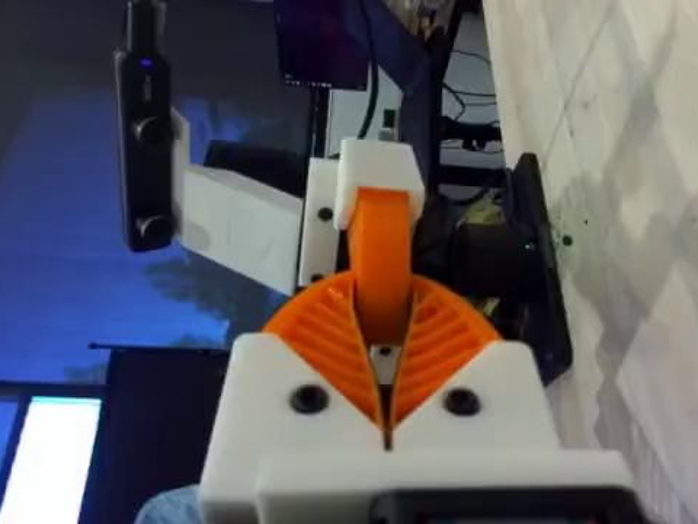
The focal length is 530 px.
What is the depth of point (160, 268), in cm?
252.7
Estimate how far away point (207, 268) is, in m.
2.556
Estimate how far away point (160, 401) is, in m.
1.889
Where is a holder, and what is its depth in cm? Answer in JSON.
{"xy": [374, 166], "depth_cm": 21.1}
